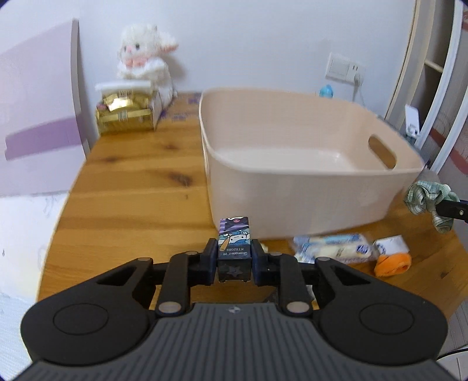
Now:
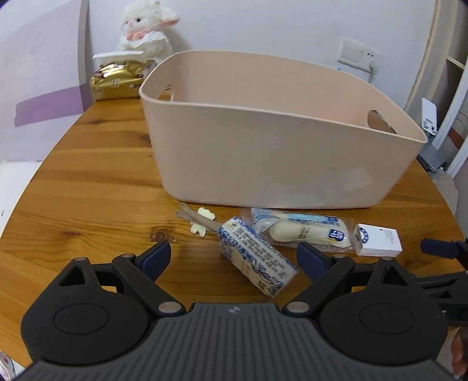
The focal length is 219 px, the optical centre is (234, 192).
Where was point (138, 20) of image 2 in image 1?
[137, 46]
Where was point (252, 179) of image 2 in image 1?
[303, 218]
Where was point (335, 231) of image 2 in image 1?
[361, 246]
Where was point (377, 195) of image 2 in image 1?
[385, 211]
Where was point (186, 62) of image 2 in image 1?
[211, 101]
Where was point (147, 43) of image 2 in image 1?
[149, 71]
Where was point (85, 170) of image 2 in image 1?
[120, 216]
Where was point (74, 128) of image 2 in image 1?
[87, 167]
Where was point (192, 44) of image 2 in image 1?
[189, 69]
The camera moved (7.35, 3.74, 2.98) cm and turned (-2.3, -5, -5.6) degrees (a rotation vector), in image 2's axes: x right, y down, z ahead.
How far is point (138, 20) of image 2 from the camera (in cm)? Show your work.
Match in image 1: (137, 46)
Lens distortion: too large to triangulate
Depth by eye: about 36.4 cm
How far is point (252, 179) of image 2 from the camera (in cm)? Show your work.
Match in image 1: (303, 218)
Lens distortion: small
Without the rotation = (303, 218) rotated by (2.3, 5, 5.6) degrees = (322, 218)
Shift in x = 322 - 252 = 70 px
Pixels from centre = 322 - 234 = 88 px
Depth = (focal length * move right - pixels from centre * move ahead) / shift = (219 * 7.35 - 88 * 2.98) / 70 = (1609.65 - 262.24) / 70 = 1347.41 / 70 = 19.2 cm
